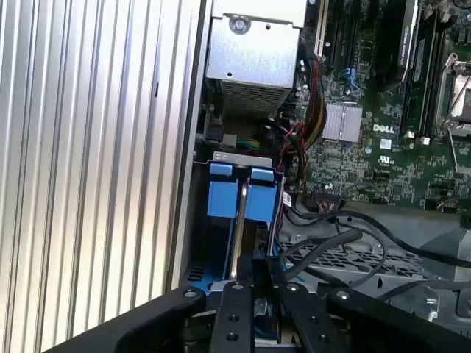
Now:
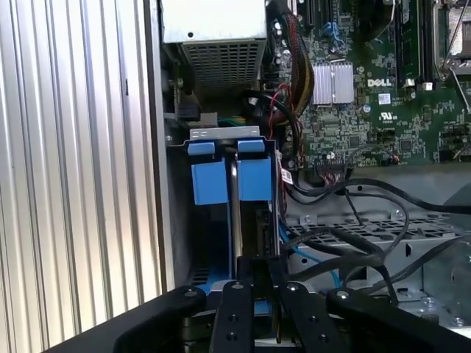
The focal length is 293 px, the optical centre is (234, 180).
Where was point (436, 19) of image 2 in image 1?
[444, 82]
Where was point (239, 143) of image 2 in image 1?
[253, 170]
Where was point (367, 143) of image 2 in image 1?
[363, 181]
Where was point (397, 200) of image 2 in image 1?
[378, 236]
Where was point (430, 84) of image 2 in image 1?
[428, 139]
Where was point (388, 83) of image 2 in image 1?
[391, 130]
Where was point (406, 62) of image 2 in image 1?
[410, 116]
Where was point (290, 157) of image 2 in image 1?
[292, 183]
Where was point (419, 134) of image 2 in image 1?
[410, 180]
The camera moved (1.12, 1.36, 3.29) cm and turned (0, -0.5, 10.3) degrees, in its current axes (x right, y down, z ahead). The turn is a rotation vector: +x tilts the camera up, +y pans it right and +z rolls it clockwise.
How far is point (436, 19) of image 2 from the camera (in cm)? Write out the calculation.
Match in image 1: (444, 82)
Lens distortion: small
With the camera's turn undone = (444, 82) rotated by (0, 0.5, -10.3) degrees = (427, 45)
Parallax in y = 45 - 19 = 26 px
Pixels from centre = 45 - 180 = -135 px
Depth = (focal length * move down - pixels from centre * move ahead) / parallax = (293 * 1.36 - (-135) * 3.29) / 26 = (398.48 - (-444.15)) / 26 = 842.63 / 26 = 32.4 cm
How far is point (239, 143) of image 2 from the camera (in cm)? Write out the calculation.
Match in image 1: (253, 170)
Lens distortion: small
With the camera's turn undone = (253, 170) rotated by (0, 0.5, -10.3) degrees = (253, 167)
Parallax in y = 167 - 143 = 24 px
Pixels from centre = 167 - 180 = -13 px
Depth = (focal length * move down - pixels from centre * move ahead) / parallax = (293 * 1.36 - (-13) * 3.29) / 24 = (398.48 - (-42.77)) / 24 = 441.25 / 24 = 18.4 cm
